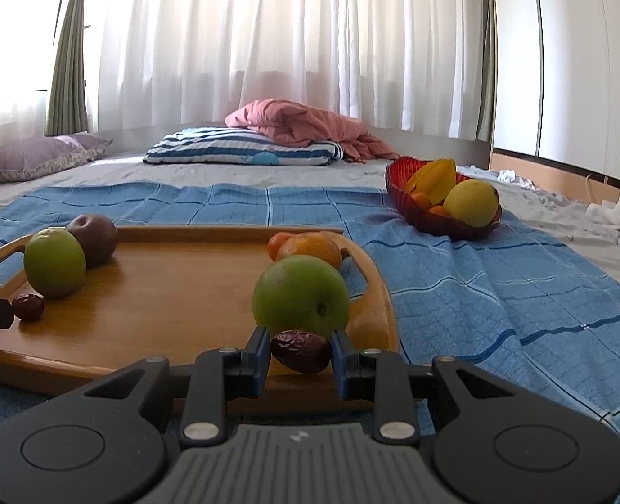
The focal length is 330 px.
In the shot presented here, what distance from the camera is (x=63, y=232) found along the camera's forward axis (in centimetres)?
23.2

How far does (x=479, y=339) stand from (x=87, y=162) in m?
1.66

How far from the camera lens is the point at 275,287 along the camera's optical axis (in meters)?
0.19

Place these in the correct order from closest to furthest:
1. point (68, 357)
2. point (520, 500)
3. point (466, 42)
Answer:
1. point (520, 500)
2. point (68, 357)
3. point (466, 42)

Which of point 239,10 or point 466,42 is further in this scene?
point 466,42

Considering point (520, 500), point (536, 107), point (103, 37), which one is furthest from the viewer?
point (103, 37)

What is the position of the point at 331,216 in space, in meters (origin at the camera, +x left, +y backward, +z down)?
(-0.033, -0.514, -0.054)

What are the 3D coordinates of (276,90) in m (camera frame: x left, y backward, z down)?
(0.162, -1.550, -0.812)

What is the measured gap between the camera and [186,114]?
1.52 m

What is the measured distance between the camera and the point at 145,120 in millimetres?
1505

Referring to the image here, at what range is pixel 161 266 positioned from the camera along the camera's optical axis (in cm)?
30.6

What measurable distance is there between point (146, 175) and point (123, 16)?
3.948ft

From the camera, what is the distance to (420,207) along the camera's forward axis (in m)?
0.48

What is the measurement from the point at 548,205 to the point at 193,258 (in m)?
0.91

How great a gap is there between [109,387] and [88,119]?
6.259ft

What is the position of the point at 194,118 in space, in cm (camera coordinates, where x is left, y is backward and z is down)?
(58.1, -153.9, -68.0)

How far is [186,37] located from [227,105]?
1.449 feet

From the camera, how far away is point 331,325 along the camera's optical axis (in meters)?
0.19

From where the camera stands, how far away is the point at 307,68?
5.037 ft

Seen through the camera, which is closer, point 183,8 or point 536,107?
point 536,107

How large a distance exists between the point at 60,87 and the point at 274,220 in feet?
5.15

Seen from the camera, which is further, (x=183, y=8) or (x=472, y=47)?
(x=472, y=47)

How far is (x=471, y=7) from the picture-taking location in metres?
1.41
